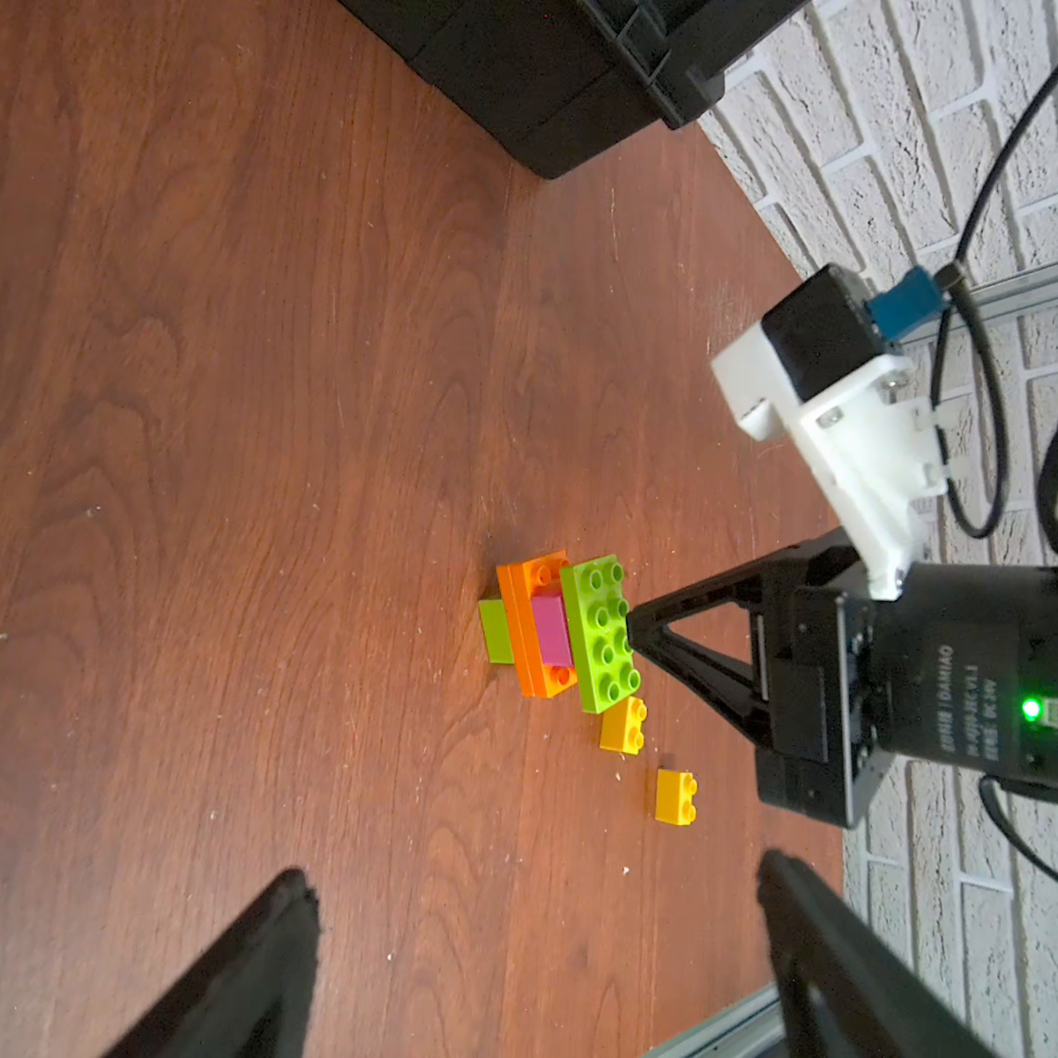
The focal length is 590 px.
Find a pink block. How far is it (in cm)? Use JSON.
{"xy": [551, 607], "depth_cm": 28.6}
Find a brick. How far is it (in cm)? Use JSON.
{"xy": [868, 46], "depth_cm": 50.1}
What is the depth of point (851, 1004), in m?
0.07
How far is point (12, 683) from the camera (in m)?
0.18
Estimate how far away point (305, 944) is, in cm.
8.3
